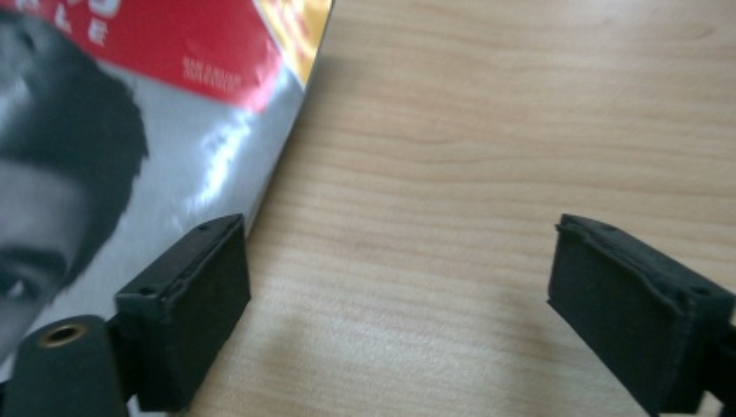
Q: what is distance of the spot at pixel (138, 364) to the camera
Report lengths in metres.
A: 0.06 m.
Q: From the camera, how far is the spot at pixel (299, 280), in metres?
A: Roughly 0.12 m from the viewpoint.
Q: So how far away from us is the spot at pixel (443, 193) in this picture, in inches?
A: 5 in, roughly.
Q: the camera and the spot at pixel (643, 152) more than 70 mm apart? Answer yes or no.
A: Yes.
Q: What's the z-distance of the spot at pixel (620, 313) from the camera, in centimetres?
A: 7 cm.
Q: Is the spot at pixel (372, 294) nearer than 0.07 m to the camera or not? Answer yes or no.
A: No.
